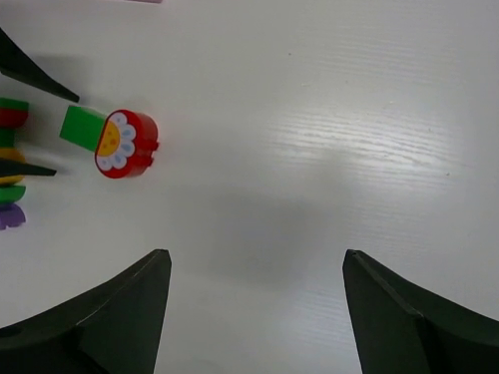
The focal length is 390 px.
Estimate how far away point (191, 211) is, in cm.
37.3
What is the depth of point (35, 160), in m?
0.40
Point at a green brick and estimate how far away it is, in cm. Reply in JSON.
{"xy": [82, 129], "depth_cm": 35.1}
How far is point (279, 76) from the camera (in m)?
0.34
